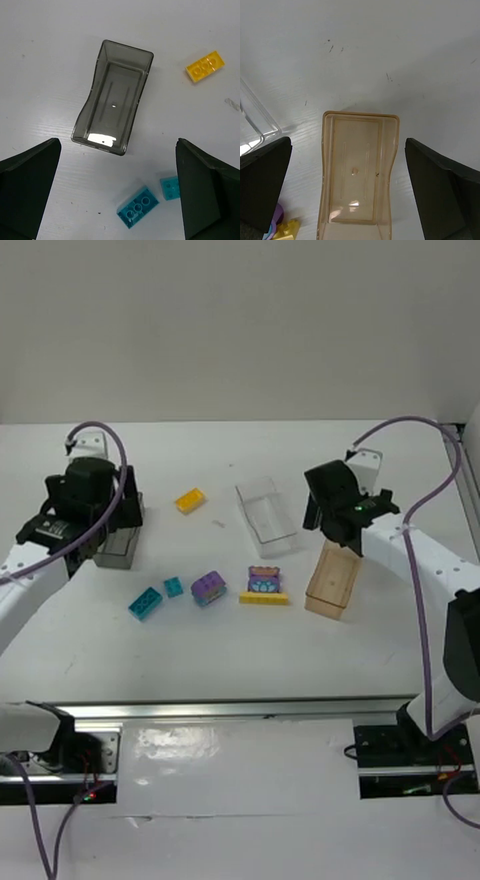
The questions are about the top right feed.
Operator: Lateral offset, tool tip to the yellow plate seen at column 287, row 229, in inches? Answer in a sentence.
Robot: The side offset from the fingertips to the yellow plate seen at column 287, row 229 works out to 3 inches left.
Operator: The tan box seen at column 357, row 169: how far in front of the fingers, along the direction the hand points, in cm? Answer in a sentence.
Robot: The tan box seen at column 357, row 169 lies ahead of the gripper tips, along the gripper axis, by 4 centimeters.
